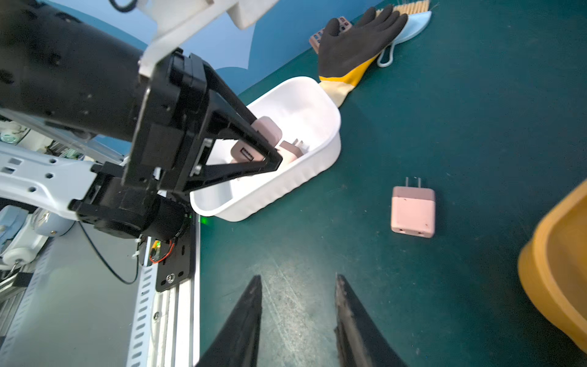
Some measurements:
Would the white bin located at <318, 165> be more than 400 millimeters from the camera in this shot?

no

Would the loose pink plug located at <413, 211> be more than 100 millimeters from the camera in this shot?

yes

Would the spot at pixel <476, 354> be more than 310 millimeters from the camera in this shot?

no

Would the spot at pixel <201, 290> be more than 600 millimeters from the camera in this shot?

no

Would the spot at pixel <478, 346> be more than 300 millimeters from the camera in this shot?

no

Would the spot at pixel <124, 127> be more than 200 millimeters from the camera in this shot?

no

